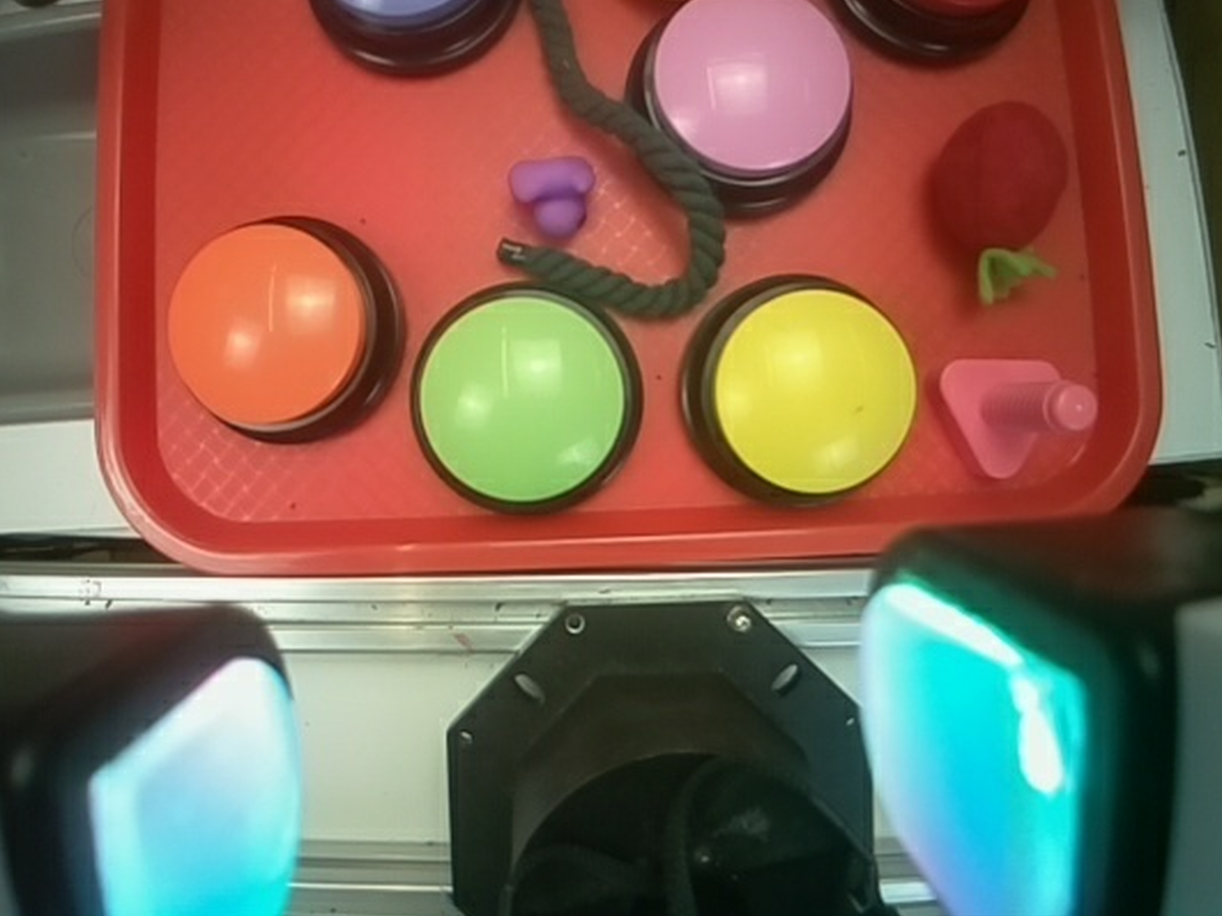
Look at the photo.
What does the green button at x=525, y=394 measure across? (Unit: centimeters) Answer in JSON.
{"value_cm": 8.1}
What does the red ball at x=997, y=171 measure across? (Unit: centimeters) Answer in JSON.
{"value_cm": 5.3}
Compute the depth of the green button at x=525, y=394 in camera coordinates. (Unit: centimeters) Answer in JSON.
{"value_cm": 25.9}
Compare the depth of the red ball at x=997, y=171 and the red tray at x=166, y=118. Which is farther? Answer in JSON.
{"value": "red tray"}
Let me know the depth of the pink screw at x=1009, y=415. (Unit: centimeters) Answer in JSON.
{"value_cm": 27.5}
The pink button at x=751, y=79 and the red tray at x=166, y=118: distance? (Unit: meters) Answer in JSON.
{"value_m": 0.232}
